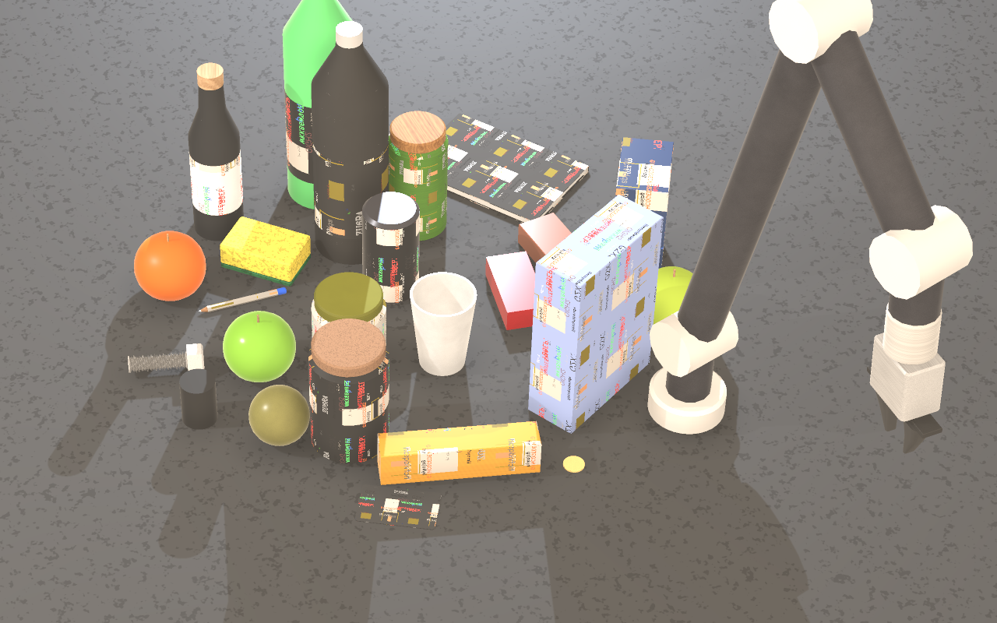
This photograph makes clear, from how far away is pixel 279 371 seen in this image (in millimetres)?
2778

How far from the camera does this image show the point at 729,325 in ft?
8.882

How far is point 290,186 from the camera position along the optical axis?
304.3 cm

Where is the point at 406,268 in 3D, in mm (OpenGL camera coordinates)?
(-105, 50, -2878)

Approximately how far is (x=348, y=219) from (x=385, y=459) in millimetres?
365

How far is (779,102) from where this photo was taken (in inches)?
94.13

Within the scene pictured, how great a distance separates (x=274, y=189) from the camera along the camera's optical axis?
3.061m

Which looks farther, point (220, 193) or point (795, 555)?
point (220, 193)

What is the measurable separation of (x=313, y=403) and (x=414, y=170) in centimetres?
36.8

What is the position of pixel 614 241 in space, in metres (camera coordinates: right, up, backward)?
(0.124, 0.075, -2.671)

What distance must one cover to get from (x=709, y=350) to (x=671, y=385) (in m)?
0.078

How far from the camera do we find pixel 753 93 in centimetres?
323.4

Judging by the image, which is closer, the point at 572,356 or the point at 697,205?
the point at 572,356

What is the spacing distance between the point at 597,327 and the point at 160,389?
501 millimetres

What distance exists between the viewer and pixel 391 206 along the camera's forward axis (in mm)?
2853

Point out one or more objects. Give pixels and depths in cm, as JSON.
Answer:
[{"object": "book", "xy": [506, 170], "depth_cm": 308.5}, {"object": "block", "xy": [512, 287], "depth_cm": 289.9}]

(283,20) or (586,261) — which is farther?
(283,20)

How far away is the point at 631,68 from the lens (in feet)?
10.711
